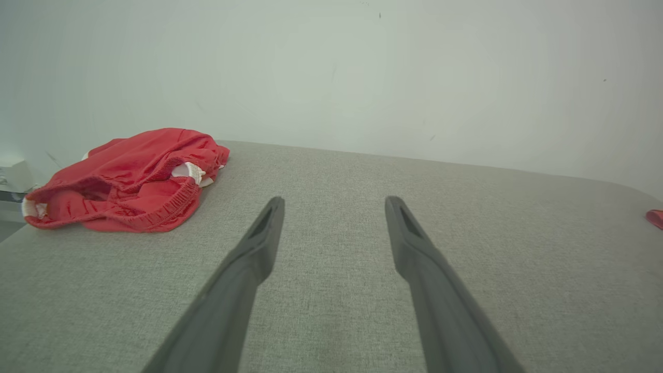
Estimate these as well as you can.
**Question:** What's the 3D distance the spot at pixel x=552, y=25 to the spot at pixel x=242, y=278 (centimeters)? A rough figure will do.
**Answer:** 76 cm

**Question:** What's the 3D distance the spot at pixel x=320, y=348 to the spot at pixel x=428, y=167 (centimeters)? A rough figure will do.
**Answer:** 35 cm

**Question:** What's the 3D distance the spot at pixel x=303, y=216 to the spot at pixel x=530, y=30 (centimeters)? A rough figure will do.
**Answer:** 63 cm

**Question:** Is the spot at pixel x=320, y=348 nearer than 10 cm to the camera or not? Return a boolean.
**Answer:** False

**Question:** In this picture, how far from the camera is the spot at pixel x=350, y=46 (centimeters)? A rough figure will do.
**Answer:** 53 cm

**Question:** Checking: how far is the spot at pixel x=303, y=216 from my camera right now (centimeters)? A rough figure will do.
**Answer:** 27 cm

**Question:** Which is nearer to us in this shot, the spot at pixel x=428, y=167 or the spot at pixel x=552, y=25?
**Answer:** The spot at pixel x=428, y=167

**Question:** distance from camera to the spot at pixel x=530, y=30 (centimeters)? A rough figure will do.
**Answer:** 51 cm

